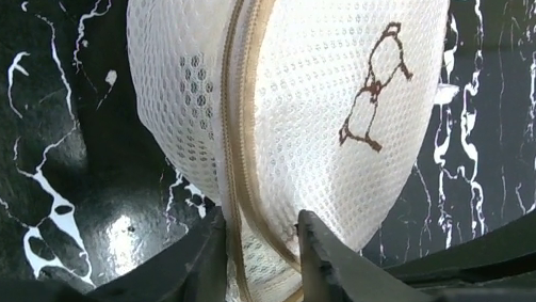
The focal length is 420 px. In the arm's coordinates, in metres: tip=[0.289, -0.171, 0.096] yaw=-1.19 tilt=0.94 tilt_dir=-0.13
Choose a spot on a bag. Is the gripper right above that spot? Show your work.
Bag: pixel (287, 24)
Going straight down, the gripper lands at: (265, 217)
Gap right in the picture: about -0.002 m
Gap up in the picture: about 0.064 m
Picture right, in the arm's axes = (cos(yaw), sin(yaw)) = (cos(-1.19), sin(-1.19)) = (0.372, -0.928)
Picture up, in the arm's axes = (-sin(yaw), cos(yaw)) = (0.928, 0.372)
Move = gap right * picture right + gap up * picture up = -0.002 * (0.372, -0.928) + 0.064 * (0.928, 0.372) = (0.059, 0.026) m
Target = tip + move = (0.289, -0.171) + (0.059, 0.026) = (0.348, -0.145) m
Length of the move = sqrt(0.059^2 + 0.026^2) = 0.064 m
Lined up (within 0.02 m)? 0.064 >= 0.02, so no
